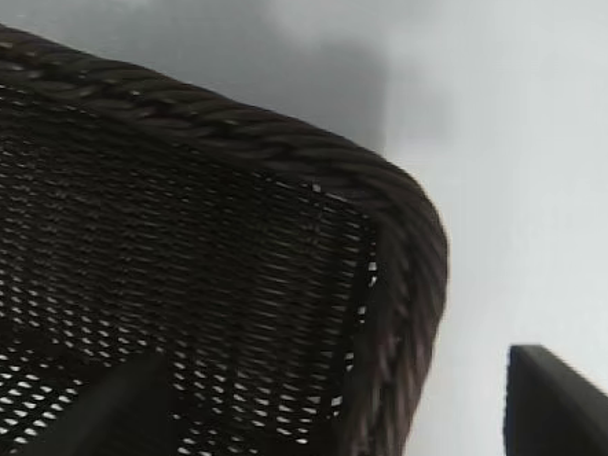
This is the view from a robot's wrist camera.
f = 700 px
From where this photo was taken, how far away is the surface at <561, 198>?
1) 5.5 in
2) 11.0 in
2) 11.0 in
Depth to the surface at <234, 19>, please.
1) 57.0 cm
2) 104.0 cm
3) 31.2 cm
3) 31.2 cm
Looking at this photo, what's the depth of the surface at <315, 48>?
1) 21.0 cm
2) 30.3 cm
2) 30.3 cm
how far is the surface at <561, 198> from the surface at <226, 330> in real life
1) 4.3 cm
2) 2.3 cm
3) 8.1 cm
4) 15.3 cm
4) 15.3 cm
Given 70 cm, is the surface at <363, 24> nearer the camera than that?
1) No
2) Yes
2) Yes
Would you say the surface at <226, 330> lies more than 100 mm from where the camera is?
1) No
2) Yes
2) Yes
